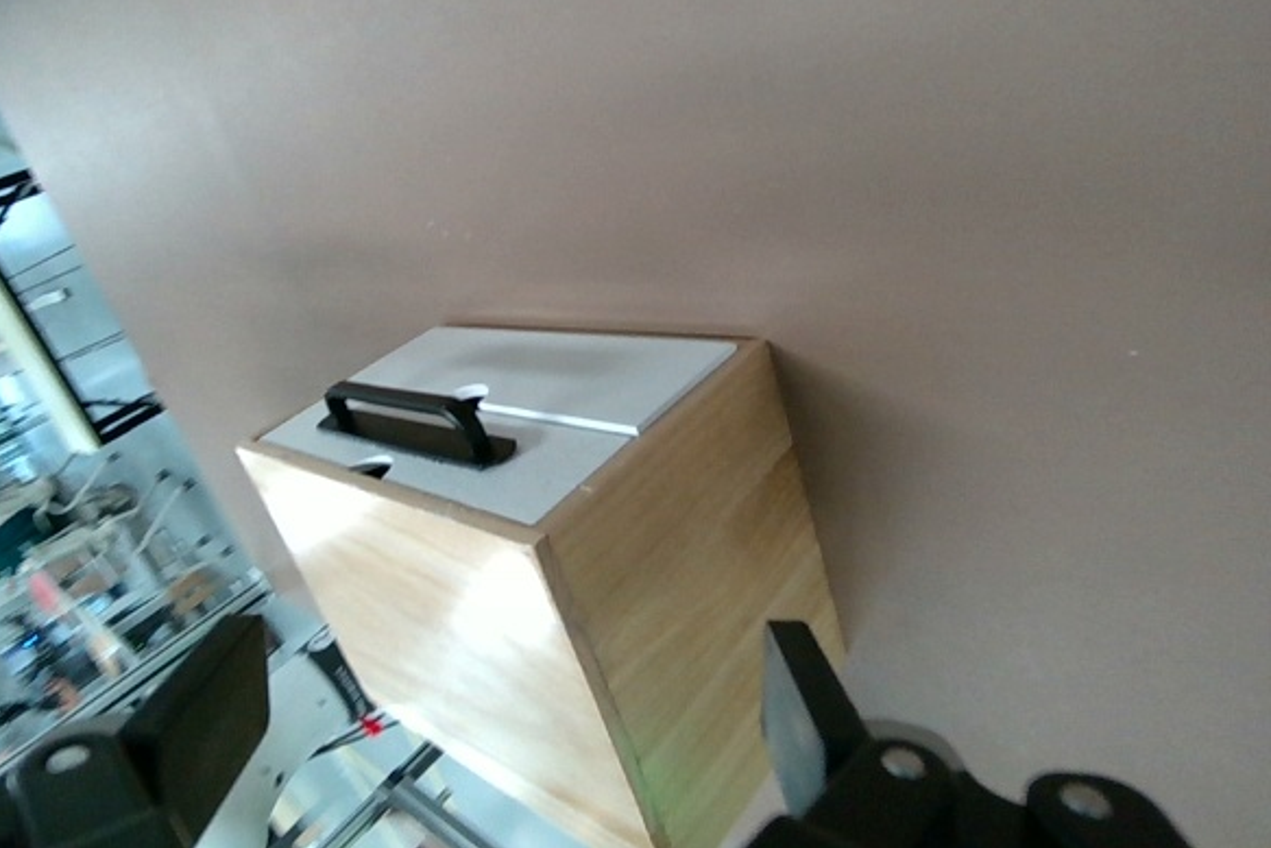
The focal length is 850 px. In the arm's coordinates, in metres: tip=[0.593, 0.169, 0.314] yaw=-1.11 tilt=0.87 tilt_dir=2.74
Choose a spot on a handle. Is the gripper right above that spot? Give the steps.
Handle: pixel (465, 445)
Spot straight below the gripper: (1034, 140)
Gap right in the image ≈ -0.203 m
Gap up in the image ≈ -0.188 m
Image right, in the arm's axes = (cos(yaw), sin(yaw)) = (cos(-1.11), sin(-1.11)) = (0.445, -0.896)
Image up, in the arm's axes = (-sin(yaw), cos(yaw)) = (0.896, 0.445)
Move = gap right · image right + gap up · image up = -0.203 · (0.445, -0.896) + (-0.188) · (0.896, 0.445) = (-0.259, 0.098) m
Target = tip + move = (0.593, 0.169) + (-0.259, 0.098) = (0.334, 0.267) m
Length of the move = √((-0.259)² + 0.098²) = 0.277 m
Lined up (within 0.02 m)? 0.277 ≥ 0.02, so no
